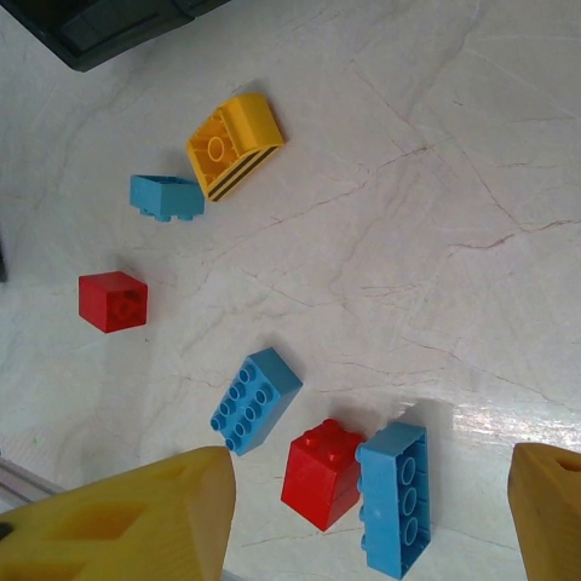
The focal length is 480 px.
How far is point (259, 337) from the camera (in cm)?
29.3
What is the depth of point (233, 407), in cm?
28.6
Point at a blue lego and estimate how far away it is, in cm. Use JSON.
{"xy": [393, 484], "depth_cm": 21.3}
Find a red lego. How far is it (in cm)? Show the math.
Position in the image: (323, 469)
Endpoints: (315, 525), (333, 420)
Size in pixels = sqrt((333 - 315)^2 + (525 - 420)^2) = 107 px
True size ≈ 5.4 cm
Depth = focal length * true size / size in pixels = 480 * 5.4 / 107 = 24.2 cm
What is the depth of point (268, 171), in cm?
26.7
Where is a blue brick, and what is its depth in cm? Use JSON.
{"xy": [162, 196], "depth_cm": 27.7}
